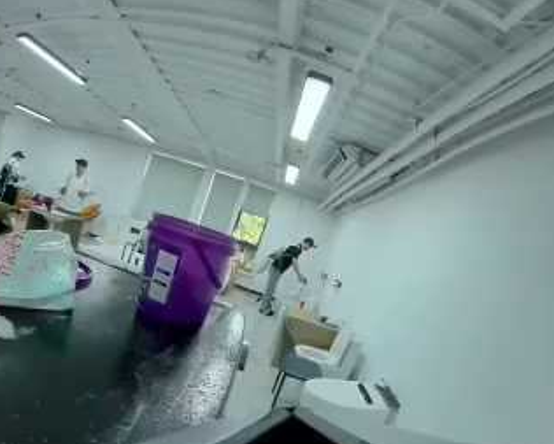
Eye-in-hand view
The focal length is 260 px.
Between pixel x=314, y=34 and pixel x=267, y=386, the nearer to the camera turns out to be pixel x=314, y=34.
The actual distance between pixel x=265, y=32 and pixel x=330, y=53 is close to 53 centimetres.
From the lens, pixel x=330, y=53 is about 200 centimetres away.
